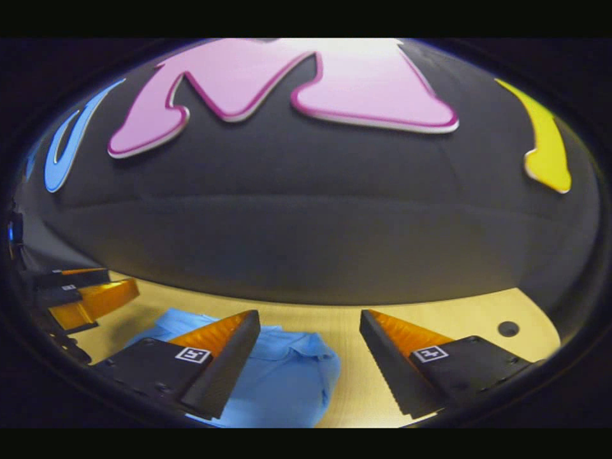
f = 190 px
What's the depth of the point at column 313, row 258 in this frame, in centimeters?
25.1 centimeters
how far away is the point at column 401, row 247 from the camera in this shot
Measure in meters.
0.227 meters
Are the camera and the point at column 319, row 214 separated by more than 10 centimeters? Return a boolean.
true
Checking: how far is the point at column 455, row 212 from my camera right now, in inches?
7.3 inches
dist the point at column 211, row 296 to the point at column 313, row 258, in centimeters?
26.8 centimeters
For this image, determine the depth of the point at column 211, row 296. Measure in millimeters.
358 millimeters
